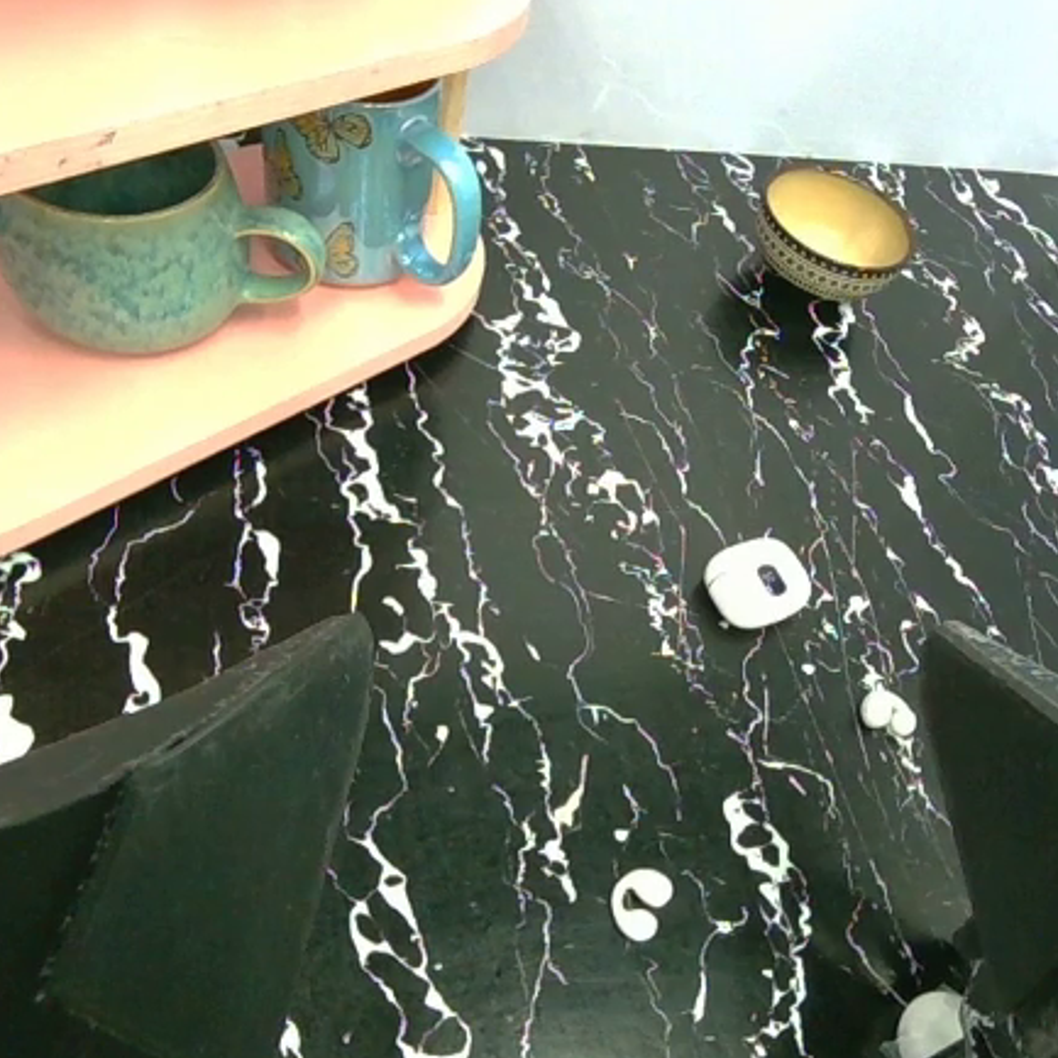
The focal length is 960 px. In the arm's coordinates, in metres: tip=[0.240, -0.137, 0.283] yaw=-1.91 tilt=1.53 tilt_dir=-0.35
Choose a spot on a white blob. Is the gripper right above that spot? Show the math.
White blob: pixel (643, 885)
Spot straight below the gripper: (455, 995)
Error right in the image ~ 0.072 m
Error up in the image ~ 0.048 m
Image right, in the arm's axes = (cos(yaw), sin(yaw)) = (cos(-1.91), sin(-1.91)) = (-0.333, -0.943)
Image up, in the arm's axes = (-sin(yaw), cos(yaw)) = (0.943, -0.333)
Move = error right * image right + error up * image up = 0.072 * (-0.333, -0.943) + 0.048 * (0.943, -0.333) = (0.021, -0.084) m
Goal = tip + move = (0.240, -0.137) + (0.021, -0.084) = (0.261, -0.221) m
Length of the move = sqrt(0.021**2 + (-0.084)**2) = 0.087 m
Lined up (within 0.02 m)? 0.087 >= 0.02, so no
